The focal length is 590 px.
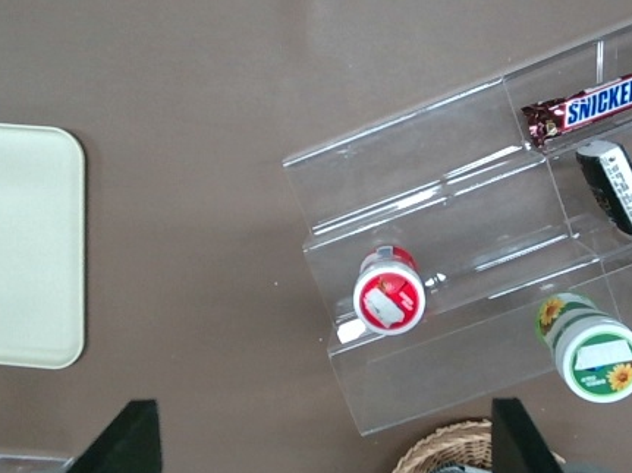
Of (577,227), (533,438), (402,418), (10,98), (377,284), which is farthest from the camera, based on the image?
(10,98)

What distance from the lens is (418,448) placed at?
1.888 ft

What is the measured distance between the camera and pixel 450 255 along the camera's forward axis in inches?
22.19

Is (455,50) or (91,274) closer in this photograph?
(455,50)

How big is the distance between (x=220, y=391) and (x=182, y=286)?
11.8 cm

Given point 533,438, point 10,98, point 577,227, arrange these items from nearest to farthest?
point 533,438, point 577,227, point 10,98

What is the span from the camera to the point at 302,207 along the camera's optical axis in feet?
1.893

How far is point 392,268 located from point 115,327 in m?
0.354

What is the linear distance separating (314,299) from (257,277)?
6.2cm

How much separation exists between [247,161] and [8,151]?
0.788 feet

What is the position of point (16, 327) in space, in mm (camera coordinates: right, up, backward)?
(-308, -93, -644)

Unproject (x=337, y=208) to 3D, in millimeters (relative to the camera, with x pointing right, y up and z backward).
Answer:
(22, 28, -571)

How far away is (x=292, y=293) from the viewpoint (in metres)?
0.596

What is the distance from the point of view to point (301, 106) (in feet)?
1.826

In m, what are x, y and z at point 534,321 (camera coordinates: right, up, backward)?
(0.179, -0.070, -0.467)

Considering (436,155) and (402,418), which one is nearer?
(402,418)

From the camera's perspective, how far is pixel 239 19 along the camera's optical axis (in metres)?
0.549

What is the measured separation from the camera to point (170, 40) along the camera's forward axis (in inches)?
22.16

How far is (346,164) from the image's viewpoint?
56.0 centimetres

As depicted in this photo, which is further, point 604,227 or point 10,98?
point 10,98

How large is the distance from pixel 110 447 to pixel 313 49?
47.6 cm

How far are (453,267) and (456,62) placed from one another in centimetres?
19.8

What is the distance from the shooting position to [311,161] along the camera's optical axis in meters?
0.565
